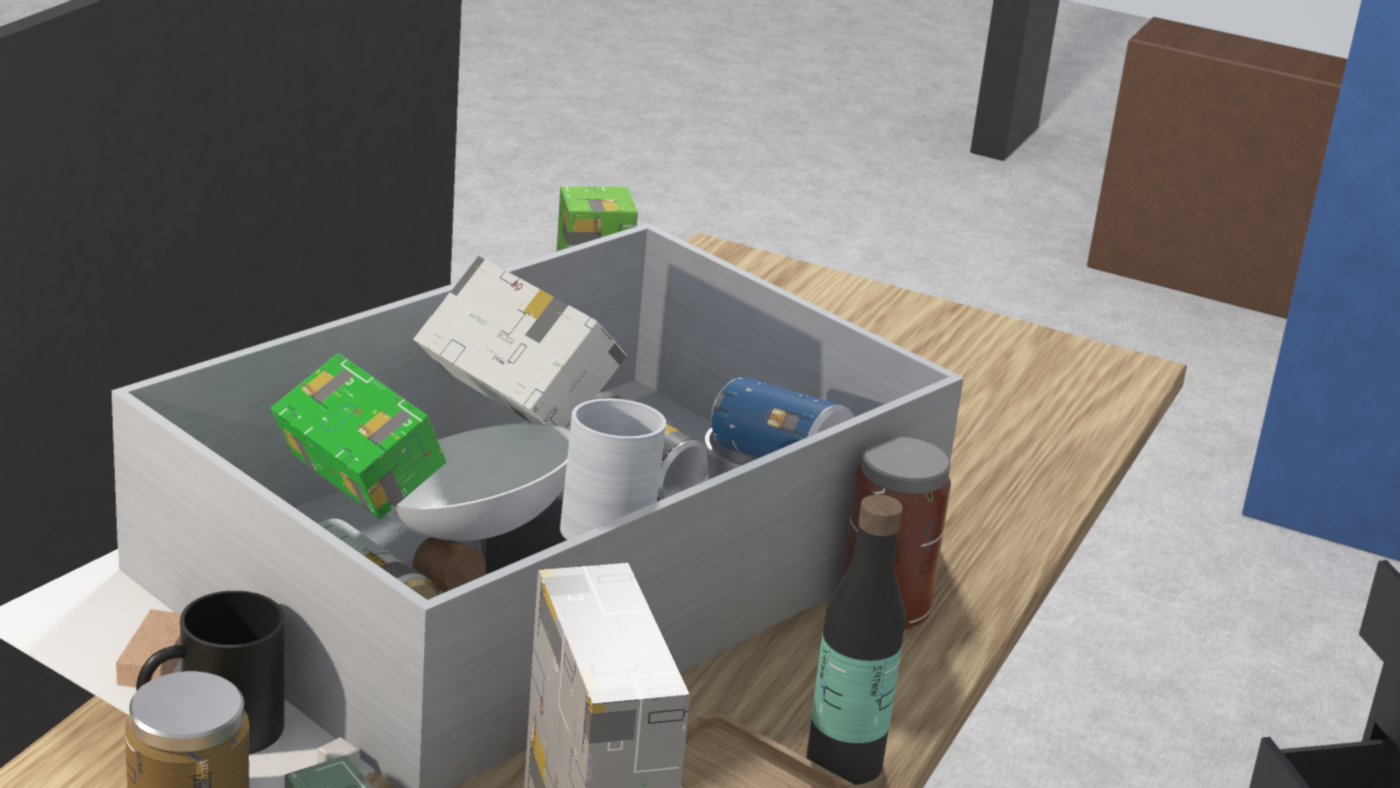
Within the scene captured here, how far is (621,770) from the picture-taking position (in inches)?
56.72

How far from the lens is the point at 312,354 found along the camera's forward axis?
6.314 feet

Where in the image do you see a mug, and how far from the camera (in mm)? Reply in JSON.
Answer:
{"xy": [235, 662], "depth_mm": 1626}

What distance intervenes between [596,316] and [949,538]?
0.412 meters

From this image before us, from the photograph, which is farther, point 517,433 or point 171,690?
point 517,433

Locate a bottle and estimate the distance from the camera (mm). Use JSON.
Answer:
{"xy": [860, 652], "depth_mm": 1645}

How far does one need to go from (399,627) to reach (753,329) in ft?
2.062

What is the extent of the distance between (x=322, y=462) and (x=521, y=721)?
279mm

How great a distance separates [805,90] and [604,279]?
3.286 metres

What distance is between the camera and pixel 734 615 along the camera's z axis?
1.837 m

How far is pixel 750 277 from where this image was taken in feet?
6.878

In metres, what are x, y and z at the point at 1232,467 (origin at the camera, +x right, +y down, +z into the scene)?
(0.923, 0.127, 3.864)

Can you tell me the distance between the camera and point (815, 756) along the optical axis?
170.6cm

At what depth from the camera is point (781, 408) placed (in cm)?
192.3

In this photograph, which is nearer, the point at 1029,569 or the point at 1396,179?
the point at 1029,569

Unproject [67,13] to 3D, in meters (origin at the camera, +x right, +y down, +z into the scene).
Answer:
(-0.564, -0.339, 1.990)

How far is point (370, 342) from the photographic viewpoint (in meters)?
1.969

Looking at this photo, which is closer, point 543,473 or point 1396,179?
point 543,473

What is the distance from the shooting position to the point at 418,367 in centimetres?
202.4
